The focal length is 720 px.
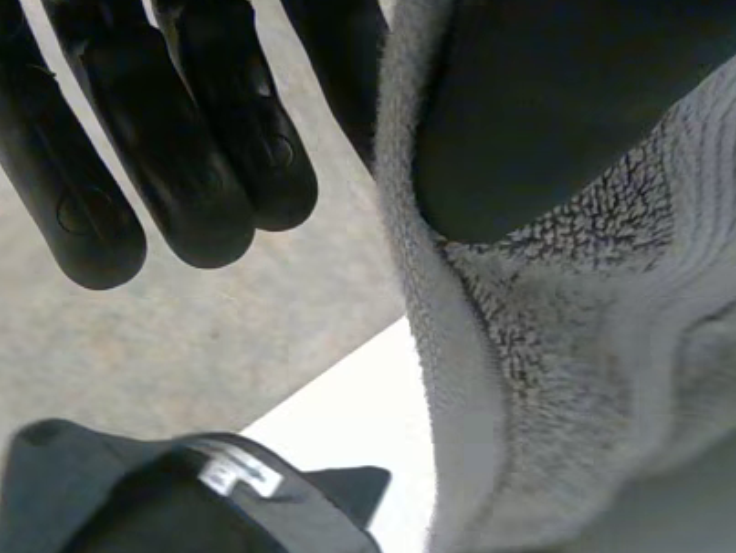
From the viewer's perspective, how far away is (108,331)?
678mm

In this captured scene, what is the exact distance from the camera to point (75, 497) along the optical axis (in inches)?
15.82

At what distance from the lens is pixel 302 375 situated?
0.76 metres

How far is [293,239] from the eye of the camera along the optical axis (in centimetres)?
73.8

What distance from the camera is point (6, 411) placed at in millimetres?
651

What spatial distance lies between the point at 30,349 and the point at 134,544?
321mm

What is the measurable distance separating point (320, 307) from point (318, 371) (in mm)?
68

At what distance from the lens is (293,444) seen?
64.5cm

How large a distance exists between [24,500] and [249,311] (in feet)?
1.11

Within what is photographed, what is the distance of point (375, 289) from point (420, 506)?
0.34m

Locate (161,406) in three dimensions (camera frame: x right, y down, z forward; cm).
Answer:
(-20.8, 13.1, 70.5)

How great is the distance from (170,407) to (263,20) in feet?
1.31

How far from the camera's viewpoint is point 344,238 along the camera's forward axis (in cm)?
75.8

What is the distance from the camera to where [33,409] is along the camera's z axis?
0.66 metres

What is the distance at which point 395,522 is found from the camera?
461mm

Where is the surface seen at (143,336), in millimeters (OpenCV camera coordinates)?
(-223, 60, 692)

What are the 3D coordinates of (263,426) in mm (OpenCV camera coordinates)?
(-106, 152, 721)

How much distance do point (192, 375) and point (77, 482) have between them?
306 mm
